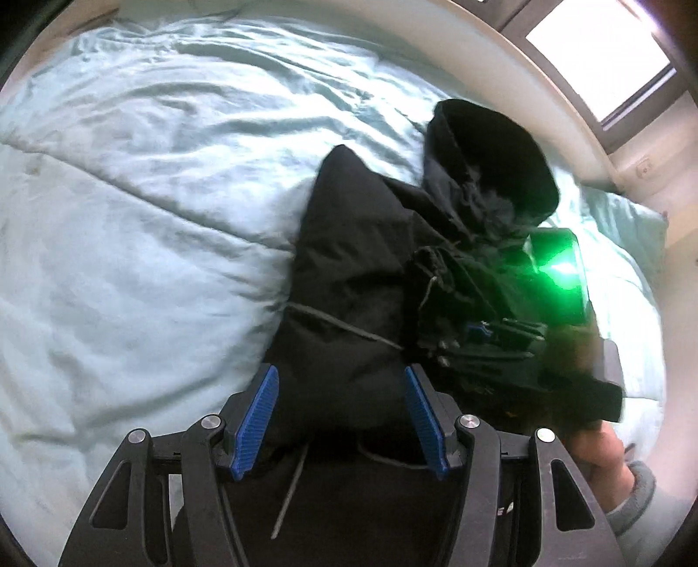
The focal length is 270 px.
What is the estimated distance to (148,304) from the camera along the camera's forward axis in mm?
144

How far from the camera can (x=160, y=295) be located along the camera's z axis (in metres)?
0.149

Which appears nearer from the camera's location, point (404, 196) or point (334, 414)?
point (334, 414)

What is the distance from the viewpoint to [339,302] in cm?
17.5

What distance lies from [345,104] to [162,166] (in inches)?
8.90

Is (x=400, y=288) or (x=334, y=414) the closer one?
(x=334, y=414)

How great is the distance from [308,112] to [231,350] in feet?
0.827

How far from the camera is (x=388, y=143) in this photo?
0.939 feet

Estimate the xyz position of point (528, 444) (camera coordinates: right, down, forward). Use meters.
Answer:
(0.061, 0.050, 0.063)

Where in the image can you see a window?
(598, 57)

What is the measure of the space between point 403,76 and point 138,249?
19.15 inches

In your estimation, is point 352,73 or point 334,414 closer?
point 334,414

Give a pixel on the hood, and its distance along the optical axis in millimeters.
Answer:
(489, 157), 298 millimeters

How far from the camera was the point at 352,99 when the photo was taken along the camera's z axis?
0.281 metres

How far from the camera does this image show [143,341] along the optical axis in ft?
0.445

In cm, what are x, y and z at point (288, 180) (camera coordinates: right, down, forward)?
(-4.8, -9.8, 21.3)

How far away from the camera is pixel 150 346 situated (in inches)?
5.39

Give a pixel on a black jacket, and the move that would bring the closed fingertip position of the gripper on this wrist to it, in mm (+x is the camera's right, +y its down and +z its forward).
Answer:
(349,271), offset (4, -50, 48)

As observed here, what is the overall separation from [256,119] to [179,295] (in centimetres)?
18.6

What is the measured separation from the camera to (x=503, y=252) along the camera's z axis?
28.2 centimetres
